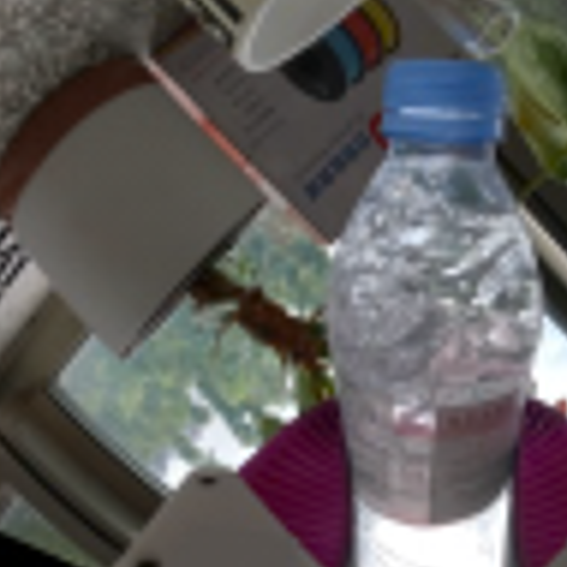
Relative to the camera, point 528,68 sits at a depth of 382 millimetres.
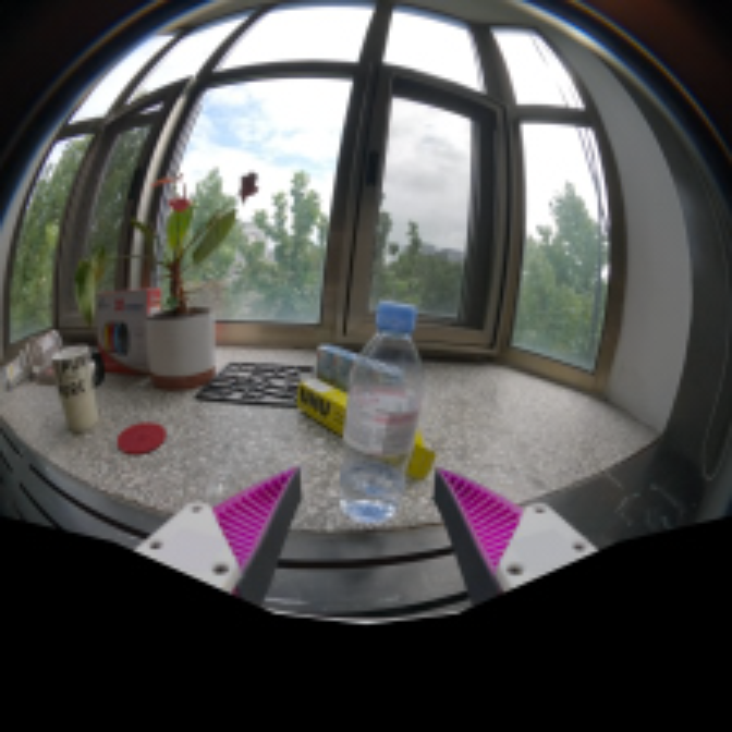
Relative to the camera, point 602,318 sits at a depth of 723 millimetres.
